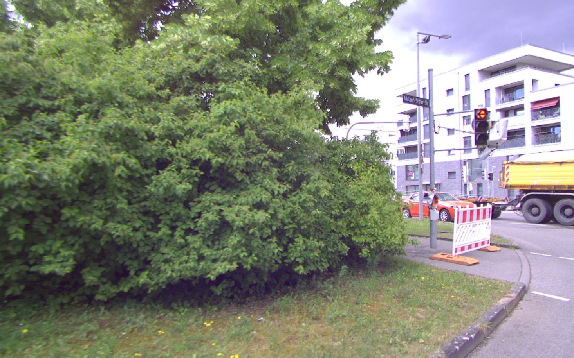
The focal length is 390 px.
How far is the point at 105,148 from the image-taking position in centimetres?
410

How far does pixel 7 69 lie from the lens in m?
4.40

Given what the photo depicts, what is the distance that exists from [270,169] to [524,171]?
629 inches

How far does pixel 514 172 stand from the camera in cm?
1777

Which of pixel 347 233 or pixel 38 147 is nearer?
pixel 38 147

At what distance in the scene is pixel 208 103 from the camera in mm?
5193

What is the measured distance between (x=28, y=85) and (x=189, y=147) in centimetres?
215

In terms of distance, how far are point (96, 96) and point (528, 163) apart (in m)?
18.0

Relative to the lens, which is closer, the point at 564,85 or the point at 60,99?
the point at 60,99

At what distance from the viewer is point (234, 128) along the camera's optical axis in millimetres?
5532

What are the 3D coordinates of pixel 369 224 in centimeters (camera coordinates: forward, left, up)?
(590, -126, -67)

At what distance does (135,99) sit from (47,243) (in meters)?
2.04

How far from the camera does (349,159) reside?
7680 millimetres

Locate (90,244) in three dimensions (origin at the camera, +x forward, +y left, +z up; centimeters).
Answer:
(423, 215, -69)

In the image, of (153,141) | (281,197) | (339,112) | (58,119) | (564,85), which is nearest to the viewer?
(58,119)

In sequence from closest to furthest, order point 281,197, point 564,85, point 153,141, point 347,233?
1. point 153,141
2. point 281,197
3. point 347,233
4. point 564,85

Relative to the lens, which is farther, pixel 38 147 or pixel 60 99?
pixel 60 99

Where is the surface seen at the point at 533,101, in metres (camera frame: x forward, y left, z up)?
(47.42, -29.83, 9.04)

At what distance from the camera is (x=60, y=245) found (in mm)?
4055

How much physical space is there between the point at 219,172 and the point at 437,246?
6.54m

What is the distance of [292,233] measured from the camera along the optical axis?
4964mm

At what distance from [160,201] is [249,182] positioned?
118 centimetres

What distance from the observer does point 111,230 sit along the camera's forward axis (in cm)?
408
